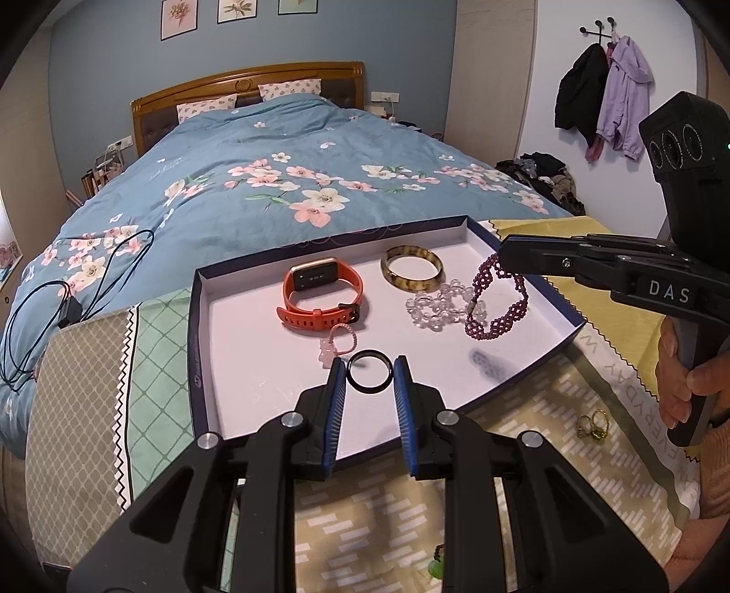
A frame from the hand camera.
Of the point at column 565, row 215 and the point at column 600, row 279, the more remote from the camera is the point at column 565, row 215.
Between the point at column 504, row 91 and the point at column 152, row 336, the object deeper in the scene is the point at column 504, row 91.
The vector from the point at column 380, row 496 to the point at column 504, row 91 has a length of 235.1 cm.
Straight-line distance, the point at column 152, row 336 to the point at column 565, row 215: 92.4 cm.
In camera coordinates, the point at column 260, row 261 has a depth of 24.0 cm.
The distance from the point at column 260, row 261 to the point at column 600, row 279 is 24.9 cm.
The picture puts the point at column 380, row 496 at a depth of 12.8 cm.
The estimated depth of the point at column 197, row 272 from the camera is 21.5 cm.
